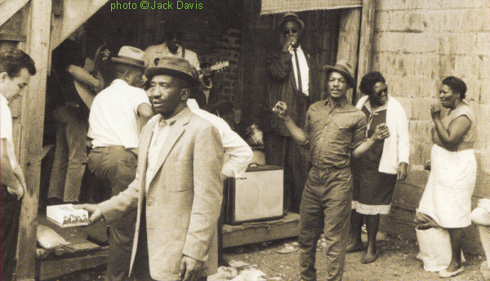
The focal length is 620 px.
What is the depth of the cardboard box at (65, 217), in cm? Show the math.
Opposite edges: (46, 217), (88, 214)
True size ~ 33.6 cm
Size in the image = sqrt((88 - 46)**2 + (217 - 214)**2) = 42 px
Depth = focal length * true size / size in the image = 620 * 33.6 / 42 = 496.0 cm
